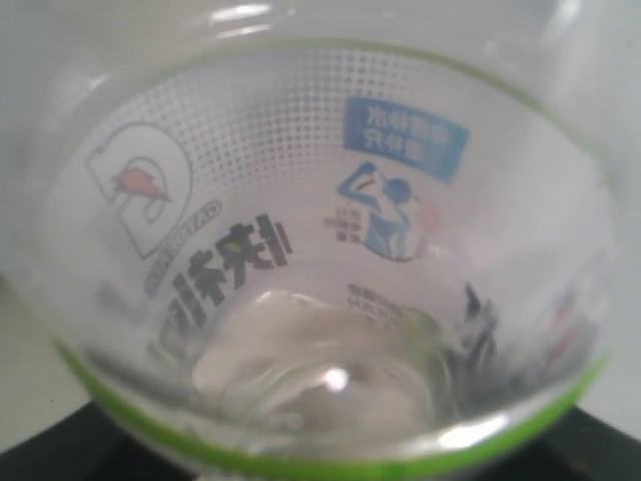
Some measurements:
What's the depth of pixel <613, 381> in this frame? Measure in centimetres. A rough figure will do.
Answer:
24 cm
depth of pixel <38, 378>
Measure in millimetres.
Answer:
159 mm
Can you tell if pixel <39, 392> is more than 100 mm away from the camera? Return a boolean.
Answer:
true
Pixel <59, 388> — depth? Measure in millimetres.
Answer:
160 mm
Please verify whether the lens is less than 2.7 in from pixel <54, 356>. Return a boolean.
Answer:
false
